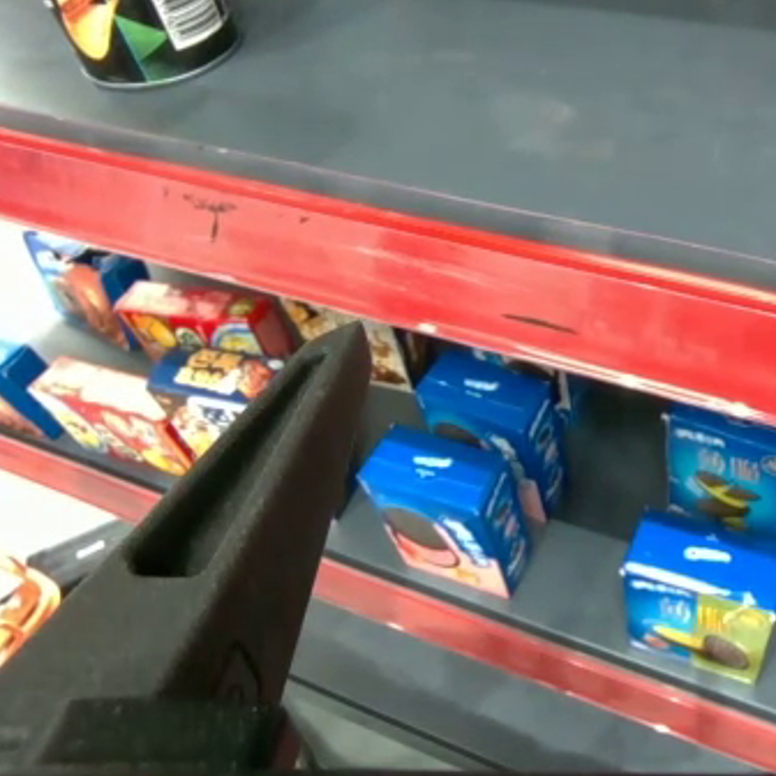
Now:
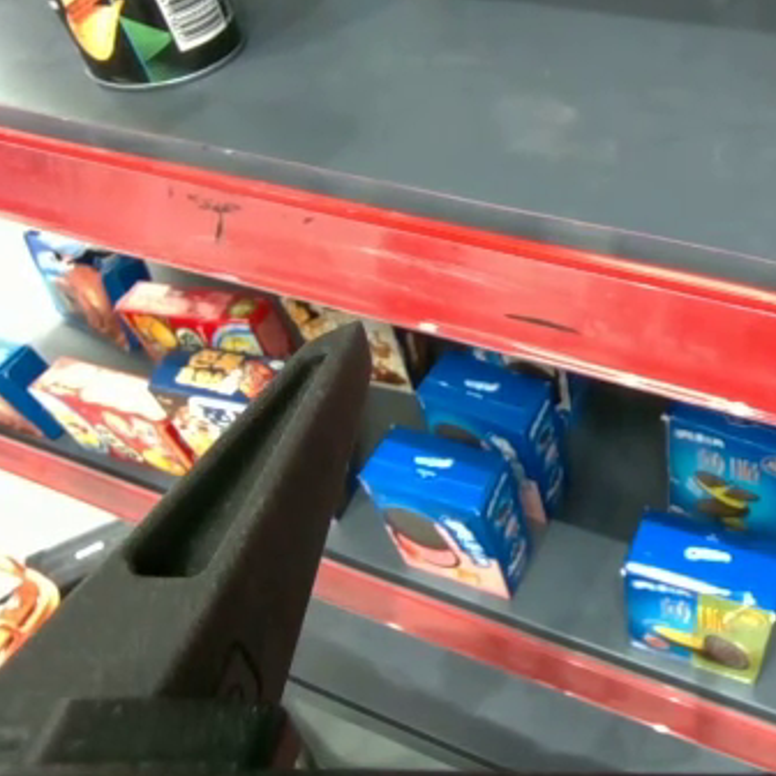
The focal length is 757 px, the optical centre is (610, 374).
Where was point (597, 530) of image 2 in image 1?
[596, 529]
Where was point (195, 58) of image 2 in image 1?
[191, 57]
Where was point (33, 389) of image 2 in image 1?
[32, 389]
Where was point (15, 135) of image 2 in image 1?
[11, 135]
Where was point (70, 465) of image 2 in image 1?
[70, 464]
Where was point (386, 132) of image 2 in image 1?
[383, 131]
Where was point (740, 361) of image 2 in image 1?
[738, 361]
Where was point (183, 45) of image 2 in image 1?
[179, 43]
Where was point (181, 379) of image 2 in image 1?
[180, 379]
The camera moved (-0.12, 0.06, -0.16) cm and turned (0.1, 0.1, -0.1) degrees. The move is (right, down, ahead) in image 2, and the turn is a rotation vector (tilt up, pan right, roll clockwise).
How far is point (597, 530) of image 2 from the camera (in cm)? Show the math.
Match in image 1: (596, 529)
Lens distortion: small
With the camera's turn undone = (596, 529) rotated by (-0.1, -0.1, 0.1) degrees = (594, 530)
Disparity in x = 594 - 597 = -3 px, too small to triangulate
Depth by eye ~ 64.3 cm
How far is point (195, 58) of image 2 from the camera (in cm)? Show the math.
Match in image 1: (191, 57)
Lens distortion: small
With the camera's turn undone = (191, 57) rotated by (-0.1, -0.1, 0.1) degrees = (190, 58)
Disparity in x = 190 - 195 = -5 px, too small to triangulate
Depth by eye ~ 32.1 cm
